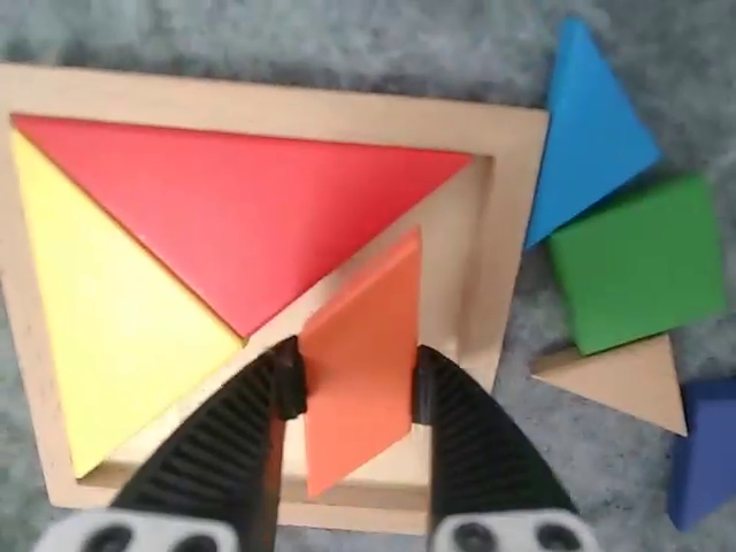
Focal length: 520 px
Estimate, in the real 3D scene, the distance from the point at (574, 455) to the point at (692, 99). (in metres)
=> 0.103 m
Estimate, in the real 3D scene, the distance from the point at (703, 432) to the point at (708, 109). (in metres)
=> 0.089 m
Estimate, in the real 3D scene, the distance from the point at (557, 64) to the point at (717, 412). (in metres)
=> 0.105 m
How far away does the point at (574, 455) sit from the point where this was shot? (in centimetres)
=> 15.8 cm
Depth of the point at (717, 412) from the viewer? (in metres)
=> 0.144 m
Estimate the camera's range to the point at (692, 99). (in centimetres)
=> 11.5 cm
